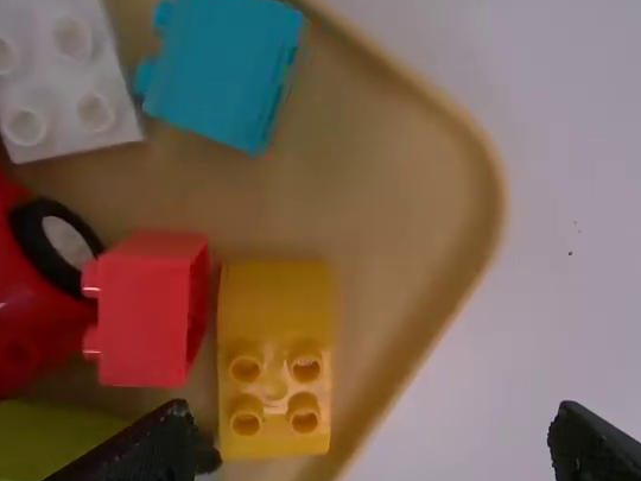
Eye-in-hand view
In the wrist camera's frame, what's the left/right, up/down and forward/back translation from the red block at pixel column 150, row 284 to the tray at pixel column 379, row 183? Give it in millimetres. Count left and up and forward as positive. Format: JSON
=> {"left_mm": -54, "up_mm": 29, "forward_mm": 35}
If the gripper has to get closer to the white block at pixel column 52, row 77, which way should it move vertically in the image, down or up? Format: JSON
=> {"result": "up"}
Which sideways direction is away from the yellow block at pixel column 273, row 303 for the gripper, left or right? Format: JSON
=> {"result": "right"}
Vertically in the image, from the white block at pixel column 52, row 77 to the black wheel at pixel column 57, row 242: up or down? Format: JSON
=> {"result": "down"}
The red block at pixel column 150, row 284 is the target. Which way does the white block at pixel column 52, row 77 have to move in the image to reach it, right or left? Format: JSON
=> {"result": "right"}
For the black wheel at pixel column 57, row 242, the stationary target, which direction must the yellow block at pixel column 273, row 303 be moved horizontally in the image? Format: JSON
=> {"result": "left"}
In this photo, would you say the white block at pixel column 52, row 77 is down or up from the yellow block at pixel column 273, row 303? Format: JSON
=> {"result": "up"}
